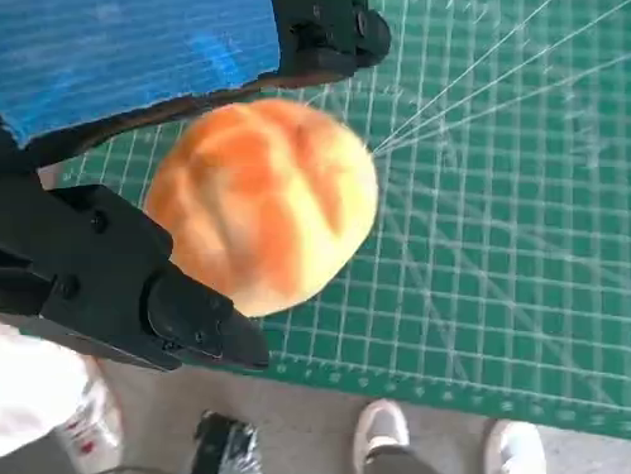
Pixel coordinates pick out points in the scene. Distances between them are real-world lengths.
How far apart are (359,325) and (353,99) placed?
0.291 feet

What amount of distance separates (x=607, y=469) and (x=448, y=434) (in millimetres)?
217

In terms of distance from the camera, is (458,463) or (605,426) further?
(458,463)

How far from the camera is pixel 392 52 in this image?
0.202 meters

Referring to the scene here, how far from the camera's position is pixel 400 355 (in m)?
0.172

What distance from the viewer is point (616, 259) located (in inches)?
6.94

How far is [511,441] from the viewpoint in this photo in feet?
2.375

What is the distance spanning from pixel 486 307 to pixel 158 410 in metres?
0.720

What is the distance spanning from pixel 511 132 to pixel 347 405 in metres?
0.646

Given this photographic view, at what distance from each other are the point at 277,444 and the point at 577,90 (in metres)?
0.691

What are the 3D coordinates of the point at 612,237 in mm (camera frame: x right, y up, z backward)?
(104, 0, -178)

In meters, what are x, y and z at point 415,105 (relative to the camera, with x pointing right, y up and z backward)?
(0.039, 0.052, -0.195)

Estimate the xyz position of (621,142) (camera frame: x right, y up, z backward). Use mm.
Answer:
(113, 35, -187)

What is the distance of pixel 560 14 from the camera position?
202 millimetres

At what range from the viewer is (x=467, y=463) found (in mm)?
741

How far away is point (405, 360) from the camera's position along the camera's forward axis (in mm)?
172

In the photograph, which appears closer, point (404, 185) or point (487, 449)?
point (404, 185)

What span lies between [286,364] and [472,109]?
0.119 m

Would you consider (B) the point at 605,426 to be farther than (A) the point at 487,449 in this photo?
No

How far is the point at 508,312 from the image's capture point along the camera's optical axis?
17.4cm

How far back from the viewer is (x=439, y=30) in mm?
204
